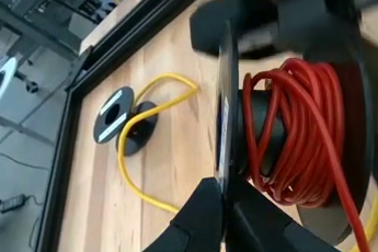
[request] My fingers vs the reel located at 298,116: how far apart, left to right? Give it in centimeters.
[reply] 2.1 cm right
[request] Along the gripper frame's vertical axis, how far is the reel located at 298,116 from where the gripper points? Give it in centimeters.
[reply] 2.4 cm up
